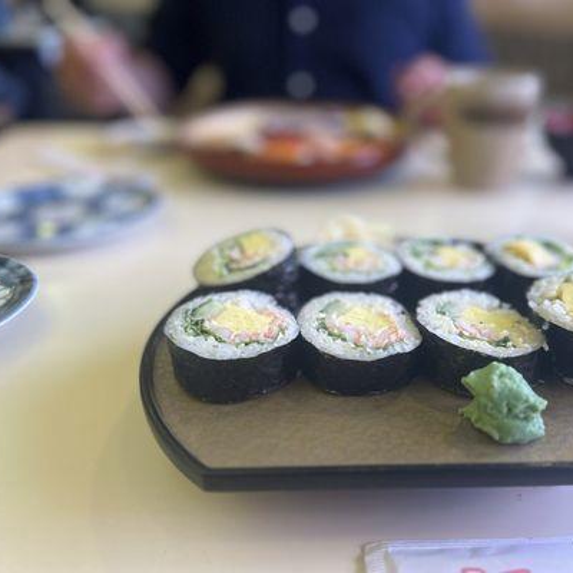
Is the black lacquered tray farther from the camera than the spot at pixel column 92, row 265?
no
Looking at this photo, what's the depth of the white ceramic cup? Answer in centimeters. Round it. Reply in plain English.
About 76 cm.
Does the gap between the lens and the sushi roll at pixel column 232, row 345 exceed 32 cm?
yes
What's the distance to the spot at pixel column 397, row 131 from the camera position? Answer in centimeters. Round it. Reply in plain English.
84 cm.
